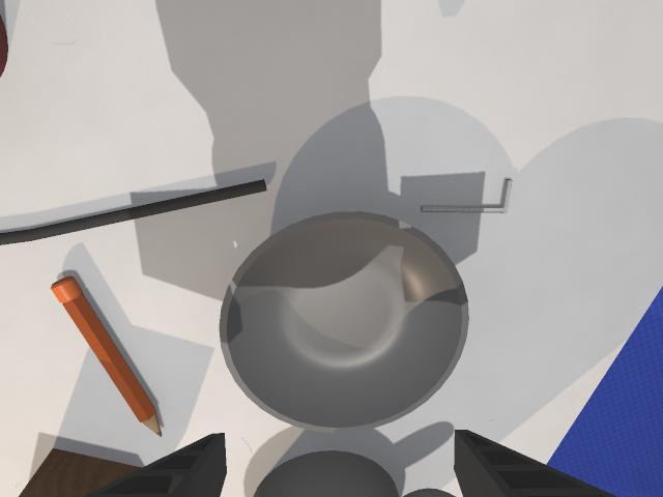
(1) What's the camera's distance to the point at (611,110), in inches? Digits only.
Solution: 6.9
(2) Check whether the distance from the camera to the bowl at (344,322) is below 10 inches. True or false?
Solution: True.
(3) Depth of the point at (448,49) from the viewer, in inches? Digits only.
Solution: 6.4
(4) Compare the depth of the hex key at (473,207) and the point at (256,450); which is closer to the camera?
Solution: hex key at (473,207)
